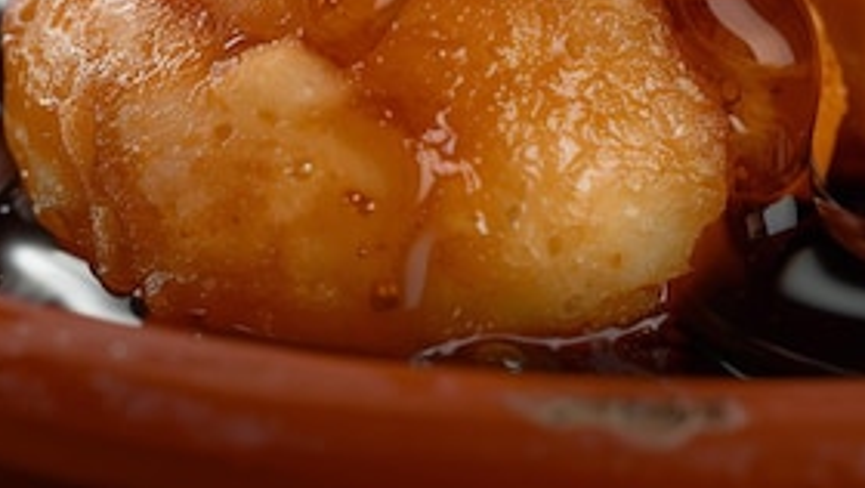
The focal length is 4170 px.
Question: Can you tell if the fried dough ball at (412,38) is more than 40 centimeters away from the camera?
1) No 2) Yes
Answer: 1

Question: Please give distance of the fried dough ball at (412,38) from the spot at (863,239).
1) 2.1 centimeters 2) 3.4 centimeters 3) 0.8 centimeters 4) 1.2 centimeters
Answer: 2

Question: depth from camera for the spot at (372,66)
1) 24.4 centimeters 2) 40.5 centimeters
Answer: 1

Question: How far off is the spot at (863,239) from whoever took this picture?
1) 26.0 centimeters 2) 12.3 centimeters
Answer: 1

Question: distance camera the spot at (214,35)
1) 13.4 centimeters 2) 24.7 centimeters 3) 7.3 centimeters
Answer: 2

